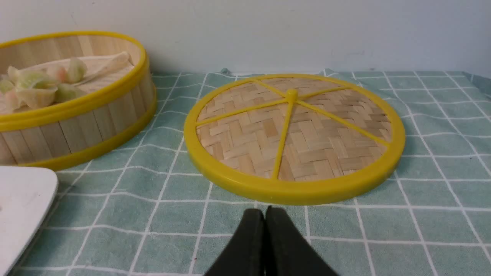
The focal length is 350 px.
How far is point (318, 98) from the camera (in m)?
0.42
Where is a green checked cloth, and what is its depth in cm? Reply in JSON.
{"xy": [421, 229], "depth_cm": 29.8}
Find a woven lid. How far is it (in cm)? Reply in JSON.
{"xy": [302, 142], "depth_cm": 35.7}
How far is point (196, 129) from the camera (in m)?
0.41
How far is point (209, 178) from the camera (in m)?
0.35
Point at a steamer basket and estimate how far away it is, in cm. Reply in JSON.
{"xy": [76, 120], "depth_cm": 36.4}
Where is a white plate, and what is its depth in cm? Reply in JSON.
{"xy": [23, 199], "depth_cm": 33.3}
